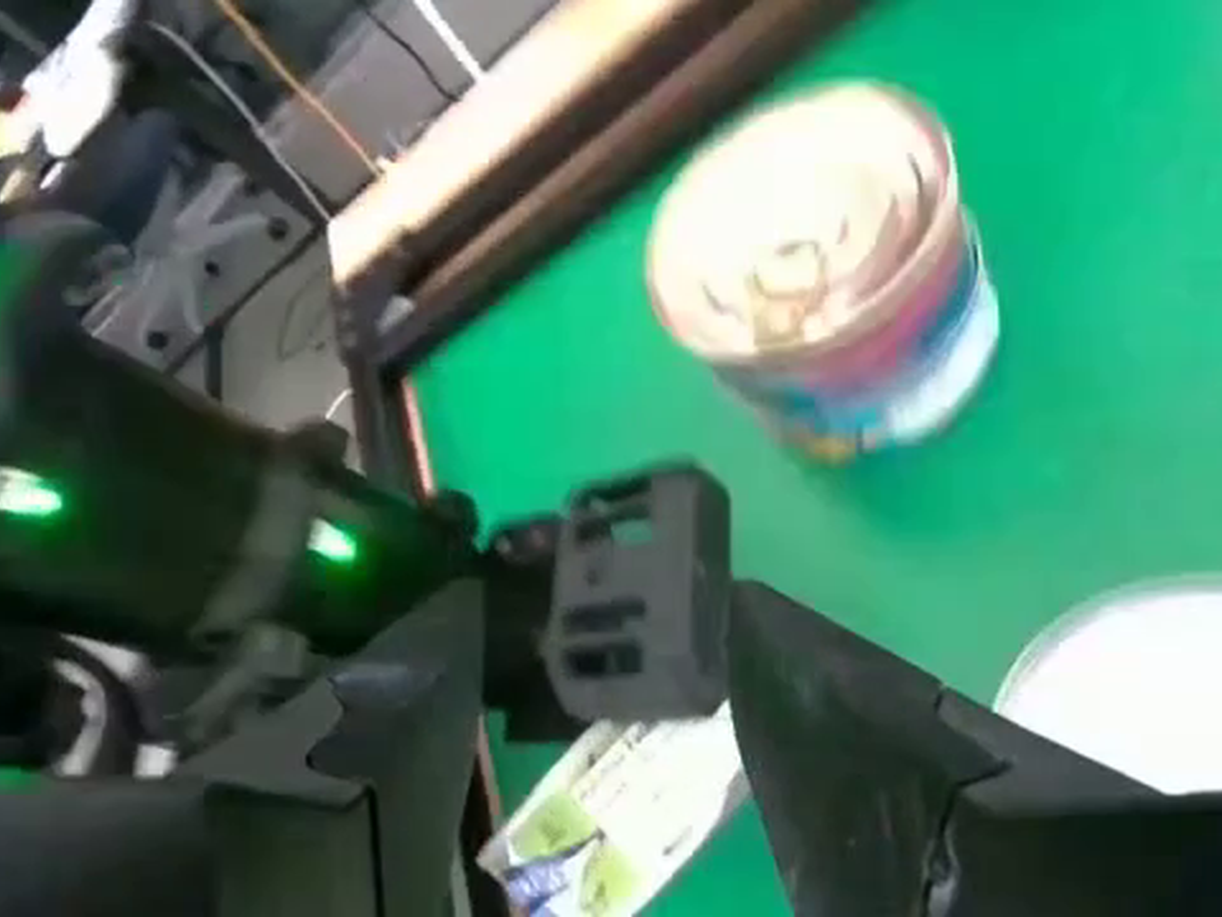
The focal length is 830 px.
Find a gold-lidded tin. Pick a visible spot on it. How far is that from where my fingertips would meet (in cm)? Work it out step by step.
Where the fingertips would meet: at (613, 610), depth ~ 11.0 cm
Gold-lidded tin: at (821, 289), depth ~ 21.5 cm
Ahead = object depth - fingertip depth = 21.5 - 11.0 = 10.5 cm
Right of the fingertips ~ 6.4 cm
Down from the fingertips ~ -6.5 cm
Straight-line distance = sqrt(ahead**2 + right**2 + down**2) = sqrt(10.5**2 + 6.4**2 + (-6.5)**2) = 13.9 cm
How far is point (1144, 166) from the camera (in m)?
0.248
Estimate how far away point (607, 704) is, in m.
0.176
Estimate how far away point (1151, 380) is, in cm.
22.5
